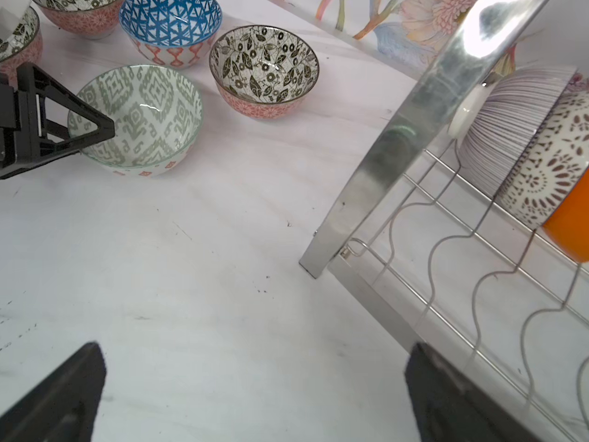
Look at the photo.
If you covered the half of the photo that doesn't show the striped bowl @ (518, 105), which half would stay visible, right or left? Right.
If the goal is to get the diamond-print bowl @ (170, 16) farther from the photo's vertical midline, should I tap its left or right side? Right.
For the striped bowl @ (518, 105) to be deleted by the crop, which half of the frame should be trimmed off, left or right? Right.
